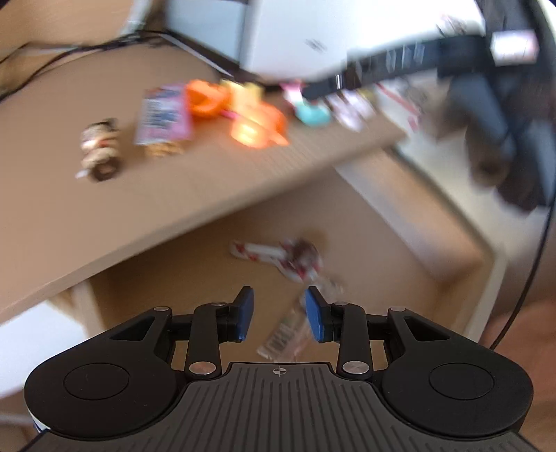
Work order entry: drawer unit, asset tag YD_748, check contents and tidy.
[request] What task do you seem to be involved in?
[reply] It looks like moving small items between a wooden surface and a drawer.
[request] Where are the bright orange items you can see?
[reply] On the wooden surface
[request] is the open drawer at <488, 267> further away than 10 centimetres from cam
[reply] yes
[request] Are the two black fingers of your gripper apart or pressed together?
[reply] Apart
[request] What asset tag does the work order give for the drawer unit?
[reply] The asset tag for the drawer unit is YD_748.
